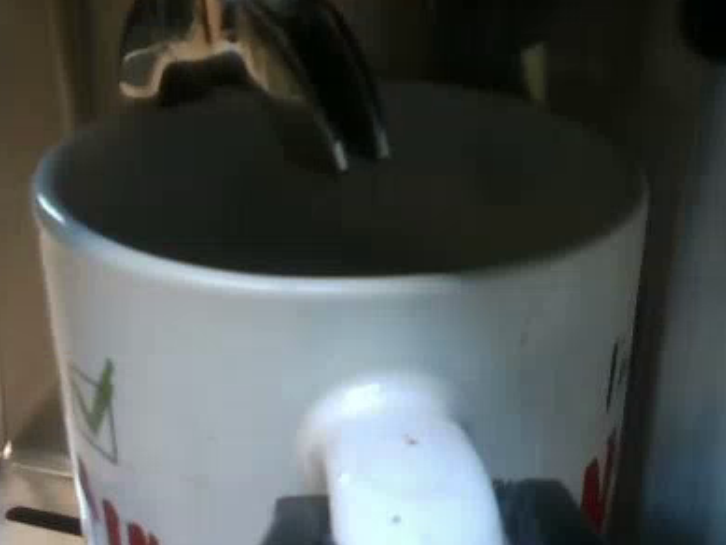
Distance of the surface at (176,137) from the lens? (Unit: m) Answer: 0.16m, roughly.
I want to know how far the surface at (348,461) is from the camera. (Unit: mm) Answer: Its depth is about 111mm.
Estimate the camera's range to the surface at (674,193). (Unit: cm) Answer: Close to 18cm.
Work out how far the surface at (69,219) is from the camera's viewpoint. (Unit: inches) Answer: Its depth is about 5in.
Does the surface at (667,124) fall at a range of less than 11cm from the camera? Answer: No
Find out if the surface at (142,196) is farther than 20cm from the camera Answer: No
